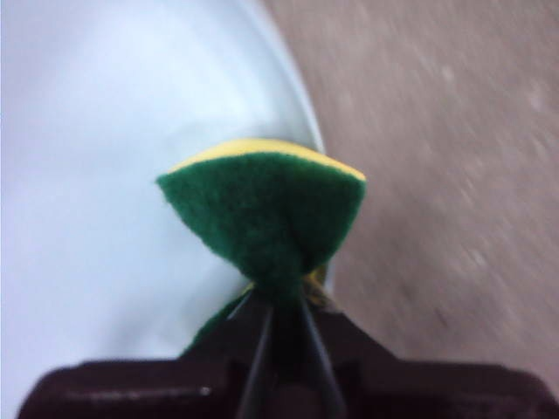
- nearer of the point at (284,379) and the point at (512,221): the point at (284,379)
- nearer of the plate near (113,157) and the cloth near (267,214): the cloth
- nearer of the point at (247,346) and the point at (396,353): the point at (247,346)
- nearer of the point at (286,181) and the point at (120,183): the point at (286,181)
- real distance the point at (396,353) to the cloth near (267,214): 15.4cm
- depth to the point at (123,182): 21.6cm
